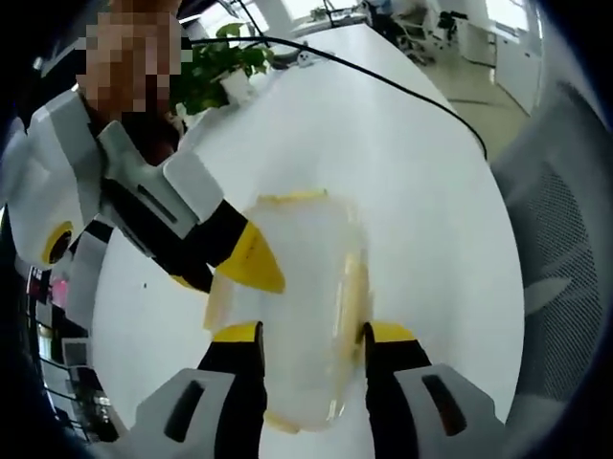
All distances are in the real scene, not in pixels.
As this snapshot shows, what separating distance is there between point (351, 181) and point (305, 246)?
98 millimetres

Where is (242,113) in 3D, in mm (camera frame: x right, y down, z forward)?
(-191, -326, 474)

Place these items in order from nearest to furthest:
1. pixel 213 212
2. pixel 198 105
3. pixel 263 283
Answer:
1. pixel 213 212
2. pixel 263 283
3. pixel 198 105

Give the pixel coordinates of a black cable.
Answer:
(386, 80)

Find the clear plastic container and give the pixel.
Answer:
(302, 277)

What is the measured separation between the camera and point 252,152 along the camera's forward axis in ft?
1.151

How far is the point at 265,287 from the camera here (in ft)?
0.374

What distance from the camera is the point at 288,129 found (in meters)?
0.346

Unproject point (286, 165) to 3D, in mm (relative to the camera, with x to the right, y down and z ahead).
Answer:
(-38, -98, 296)

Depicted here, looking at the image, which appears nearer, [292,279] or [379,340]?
[379,340]

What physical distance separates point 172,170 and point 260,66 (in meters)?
0.617

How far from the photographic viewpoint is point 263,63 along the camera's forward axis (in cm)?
44.3

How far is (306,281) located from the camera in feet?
0.677

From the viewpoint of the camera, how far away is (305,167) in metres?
0.282

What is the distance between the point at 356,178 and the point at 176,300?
32.3 cm

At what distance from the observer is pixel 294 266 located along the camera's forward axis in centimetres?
21.9

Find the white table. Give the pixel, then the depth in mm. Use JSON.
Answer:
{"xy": [421, 191], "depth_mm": 205}

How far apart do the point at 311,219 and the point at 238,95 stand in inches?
18.74

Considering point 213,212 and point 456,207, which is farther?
point 456,207

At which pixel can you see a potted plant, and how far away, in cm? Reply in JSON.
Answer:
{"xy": [215, 72], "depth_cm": 38.4}

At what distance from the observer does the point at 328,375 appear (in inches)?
6.12

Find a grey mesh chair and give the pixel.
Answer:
[565, 277]
